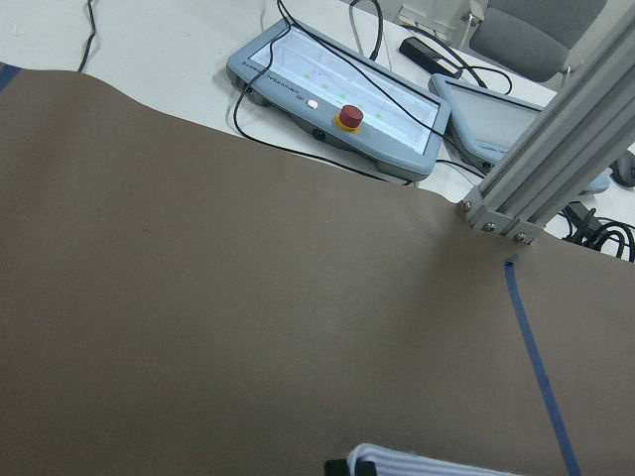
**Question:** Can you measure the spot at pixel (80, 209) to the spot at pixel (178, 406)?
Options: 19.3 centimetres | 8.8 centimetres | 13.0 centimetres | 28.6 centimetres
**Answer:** 13.0 centimetres

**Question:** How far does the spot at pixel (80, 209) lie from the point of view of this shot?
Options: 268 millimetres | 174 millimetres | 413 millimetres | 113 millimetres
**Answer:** 268 millimetres

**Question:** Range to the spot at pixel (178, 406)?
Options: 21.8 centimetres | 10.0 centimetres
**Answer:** 21.8 centimetres

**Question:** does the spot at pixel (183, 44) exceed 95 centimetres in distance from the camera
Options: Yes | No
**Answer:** No

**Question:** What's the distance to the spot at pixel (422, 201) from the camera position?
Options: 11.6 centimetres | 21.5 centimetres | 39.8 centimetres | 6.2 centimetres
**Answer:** 39.8 centimetres

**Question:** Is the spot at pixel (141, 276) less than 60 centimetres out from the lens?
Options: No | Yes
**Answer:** Yes

